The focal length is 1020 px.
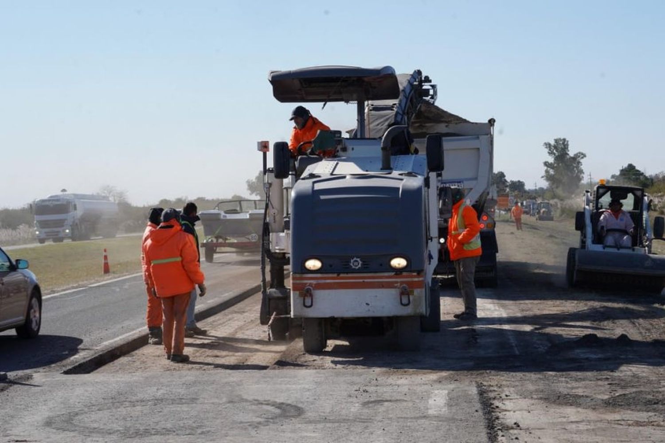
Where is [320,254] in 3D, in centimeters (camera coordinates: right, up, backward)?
(-13, -35, -1110)

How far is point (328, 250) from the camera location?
36.3 ft

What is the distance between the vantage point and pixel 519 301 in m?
17.2

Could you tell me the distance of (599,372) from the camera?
376 inches

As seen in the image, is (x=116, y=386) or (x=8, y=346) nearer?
(x=116, y=386)

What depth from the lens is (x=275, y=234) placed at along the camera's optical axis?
12805 millimetres

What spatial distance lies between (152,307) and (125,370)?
2.17m

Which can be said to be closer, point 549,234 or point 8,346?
point 8,346

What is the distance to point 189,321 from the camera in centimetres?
1398

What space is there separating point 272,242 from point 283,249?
24 cm

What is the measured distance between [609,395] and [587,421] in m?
1.03

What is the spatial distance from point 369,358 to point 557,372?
7.79 ft

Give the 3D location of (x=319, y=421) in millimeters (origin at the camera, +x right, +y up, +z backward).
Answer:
(-98, -1494, -7609)

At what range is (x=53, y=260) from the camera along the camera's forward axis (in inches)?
1670

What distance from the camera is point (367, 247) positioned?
11.0 metres

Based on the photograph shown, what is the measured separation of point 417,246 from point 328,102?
412cm

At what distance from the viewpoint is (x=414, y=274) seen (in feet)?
36.3

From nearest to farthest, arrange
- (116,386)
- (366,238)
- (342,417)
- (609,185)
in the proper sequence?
(342,417) → (116,386) → (366,238) → (609,185)

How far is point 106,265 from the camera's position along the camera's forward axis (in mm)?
30078

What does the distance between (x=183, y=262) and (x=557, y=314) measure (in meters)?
6.08

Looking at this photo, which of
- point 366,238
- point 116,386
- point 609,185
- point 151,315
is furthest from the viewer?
point 609,185

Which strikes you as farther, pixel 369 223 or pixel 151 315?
pixel 151 315

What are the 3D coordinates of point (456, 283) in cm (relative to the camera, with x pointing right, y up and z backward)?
(248, -125, -2042)
